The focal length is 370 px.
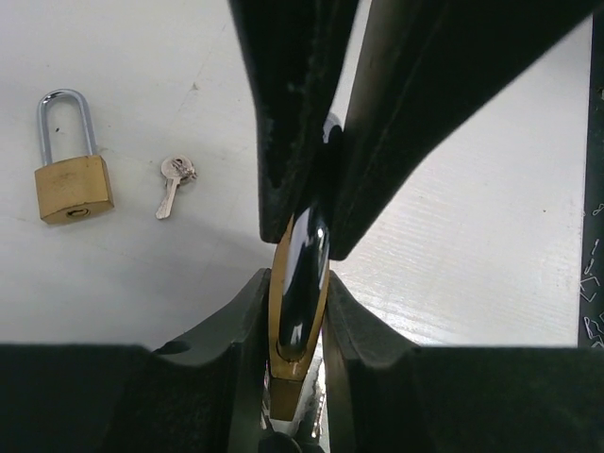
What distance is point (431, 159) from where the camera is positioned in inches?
8.30

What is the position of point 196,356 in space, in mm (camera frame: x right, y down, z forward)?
(-19, 22, 65)

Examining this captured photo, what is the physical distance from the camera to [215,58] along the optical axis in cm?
21.2

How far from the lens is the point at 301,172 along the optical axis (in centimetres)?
6.0

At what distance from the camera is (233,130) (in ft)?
0.651

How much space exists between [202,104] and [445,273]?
15.9cm

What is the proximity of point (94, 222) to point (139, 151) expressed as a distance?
4.2cm

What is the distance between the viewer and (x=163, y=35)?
21.2 centimetres

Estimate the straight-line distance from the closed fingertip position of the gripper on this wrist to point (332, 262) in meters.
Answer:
0.038

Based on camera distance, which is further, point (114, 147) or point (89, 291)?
point (114, 147)

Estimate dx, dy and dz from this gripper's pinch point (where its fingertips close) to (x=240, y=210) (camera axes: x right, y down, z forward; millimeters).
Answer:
(-29, -29, 35)

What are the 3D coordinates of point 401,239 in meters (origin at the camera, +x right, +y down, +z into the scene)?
(0.051, 0.004, 0.192)

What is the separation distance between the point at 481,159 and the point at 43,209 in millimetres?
229

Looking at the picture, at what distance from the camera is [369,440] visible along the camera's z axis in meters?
0.061

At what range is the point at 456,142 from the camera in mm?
217

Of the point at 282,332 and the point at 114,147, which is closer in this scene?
the point at 282,332

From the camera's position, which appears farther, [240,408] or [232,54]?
[232,54]

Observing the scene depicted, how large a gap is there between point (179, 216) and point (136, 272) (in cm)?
3.3

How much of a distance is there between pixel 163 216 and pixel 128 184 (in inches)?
1.01

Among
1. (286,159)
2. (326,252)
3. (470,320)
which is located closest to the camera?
(286,159)

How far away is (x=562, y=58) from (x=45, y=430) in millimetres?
329

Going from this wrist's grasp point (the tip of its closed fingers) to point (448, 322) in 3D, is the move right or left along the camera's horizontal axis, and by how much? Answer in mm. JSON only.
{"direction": "right", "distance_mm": 75}

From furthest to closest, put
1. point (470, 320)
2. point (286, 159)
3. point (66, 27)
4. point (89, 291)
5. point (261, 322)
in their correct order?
point (66, 27)
point (470, 320)
point (89, 291)
point (261, 322)
point (286, 159)

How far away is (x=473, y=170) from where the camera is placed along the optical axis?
213mm

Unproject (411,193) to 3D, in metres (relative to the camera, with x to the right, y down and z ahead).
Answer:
(0.058, -0.021, 0.202)

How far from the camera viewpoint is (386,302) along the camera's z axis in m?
0.181

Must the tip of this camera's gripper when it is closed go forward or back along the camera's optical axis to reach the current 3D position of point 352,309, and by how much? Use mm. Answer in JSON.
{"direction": "back", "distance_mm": 48}
